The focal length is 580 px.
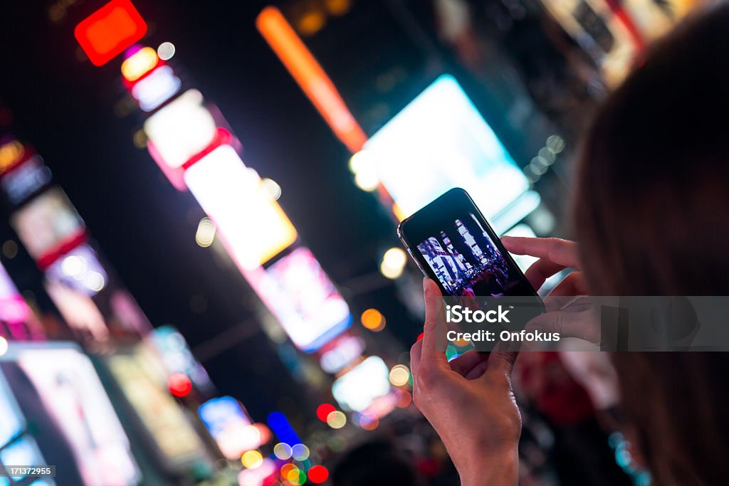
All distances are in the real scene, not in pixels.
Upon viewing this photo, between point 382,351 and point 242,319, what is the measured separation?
3.23 meters

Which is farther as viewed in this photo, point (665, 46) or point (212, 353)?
point (212, 353)

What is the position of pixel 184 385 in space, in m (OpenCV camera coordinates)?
(-3.46, 2.74, 11.12)

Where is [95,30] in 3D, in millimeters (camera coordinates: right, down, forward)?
(-3836, -3038, 8250)

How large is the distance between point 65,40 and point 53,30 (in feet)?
0.83

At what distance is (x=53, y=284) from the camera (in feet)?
21.8

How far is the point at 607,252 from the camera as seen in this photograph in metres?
0.85

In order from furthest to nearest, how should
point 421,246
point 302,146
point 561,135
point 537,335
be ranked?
1. point 302,146
2. point 561,135
3. point 421,246
4. point 537,335

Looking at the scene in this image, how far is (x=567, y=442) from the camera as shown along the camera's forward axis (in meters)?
4.52

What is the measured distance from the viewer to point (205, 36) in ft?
29.7

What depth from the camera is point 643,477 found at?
13.3ft

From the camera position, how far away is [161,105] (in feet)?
29.8

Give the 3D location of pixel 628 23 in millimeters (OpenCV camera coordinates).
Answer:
(2155, -1793, 4711)

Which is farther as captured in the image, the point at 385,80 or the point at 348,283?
the point at 348,283

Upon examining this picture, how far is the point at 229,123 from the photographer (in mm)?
10109

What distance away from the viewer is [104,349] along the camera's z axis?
6.96 metres

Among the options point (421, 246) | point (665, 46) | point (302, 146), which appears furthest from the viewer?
point (302, 146)

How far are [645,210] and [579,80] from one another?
4.46 meters

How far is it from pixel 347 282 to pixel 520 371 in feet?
22.9

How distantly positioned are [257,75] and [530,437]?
7.01 metres

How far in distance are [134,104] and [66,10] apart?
5.69 ft

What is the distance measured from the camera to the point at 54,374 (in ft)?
14.4

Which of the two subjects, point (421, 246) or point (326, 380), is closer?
point (421, 246)
